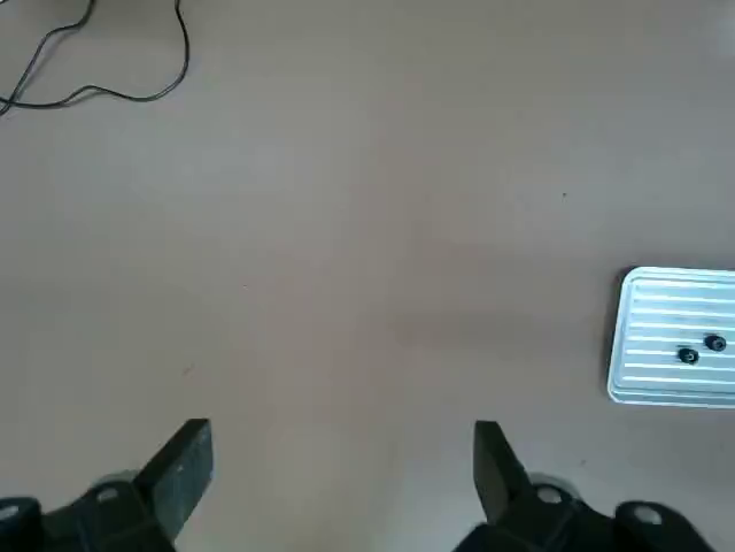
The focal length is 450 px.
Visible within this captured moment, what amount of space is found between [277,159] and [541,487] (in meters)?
0.55

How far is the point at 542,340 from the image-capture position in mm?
630

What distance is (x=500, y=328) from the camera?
2.056 feet

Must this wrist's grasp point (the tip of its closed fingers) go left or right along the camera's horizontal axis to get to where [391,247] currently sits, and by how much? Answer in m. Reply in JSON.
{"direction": "right", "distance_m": 0.037}

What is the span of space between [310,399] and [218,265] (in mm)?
230

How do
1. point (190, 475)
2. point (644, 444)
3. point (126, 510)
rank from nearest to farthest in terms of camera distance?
point (126, 510) → point (190, 475) → point (644, 444)

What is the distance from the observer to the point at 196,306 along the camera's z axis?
24.31 inches

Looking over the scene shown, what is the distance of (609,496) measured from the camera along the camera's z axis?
2.198 ft

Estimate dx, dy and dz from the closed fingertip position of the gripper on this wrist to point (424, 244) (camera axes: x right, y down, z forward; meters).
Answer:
(0.083, -0.102, 0.451)

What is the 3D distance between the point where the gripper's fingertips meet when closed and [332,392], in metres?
0.50

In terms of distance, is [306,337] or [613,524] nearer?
[613,524]

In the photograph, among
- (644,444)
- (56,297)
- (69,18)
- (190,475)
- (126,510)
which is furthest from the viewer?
(644,444)

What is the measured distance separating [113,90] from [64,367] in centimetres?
38.8

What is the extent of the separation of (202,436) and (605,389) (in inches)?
25.76

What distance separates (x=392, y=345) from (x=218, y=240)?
0.28 m

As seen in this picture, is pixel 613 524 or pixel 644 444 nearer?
pixel 613 524

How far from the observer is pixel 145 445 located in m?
0.65

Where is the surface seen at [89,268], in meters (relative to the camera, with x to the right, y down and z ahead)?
(-0.385, -0.019, 0.607)

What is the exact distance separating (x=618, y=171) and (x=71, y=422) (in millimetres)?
846

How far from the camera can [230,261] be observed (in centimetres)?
60.8

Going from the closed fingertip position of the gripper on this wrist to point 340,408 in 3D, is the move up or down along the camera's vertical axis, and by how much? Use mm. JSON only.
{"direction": "down", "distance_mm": 132}

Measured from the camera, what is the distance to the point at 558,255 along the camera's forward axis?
61.1 centimetres

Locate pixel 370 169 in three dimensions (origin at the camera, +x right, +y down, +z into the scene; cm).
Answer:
(0.1, -14.9, 59.0)

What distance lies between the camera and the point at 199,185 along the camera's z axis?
0.59 metres

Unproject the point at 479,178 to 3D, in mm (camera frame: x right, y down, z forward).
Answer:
(147, -138, 594)

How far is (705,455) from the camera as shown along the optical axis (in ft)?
2.17

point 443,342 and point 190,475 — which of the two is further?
point 443,342
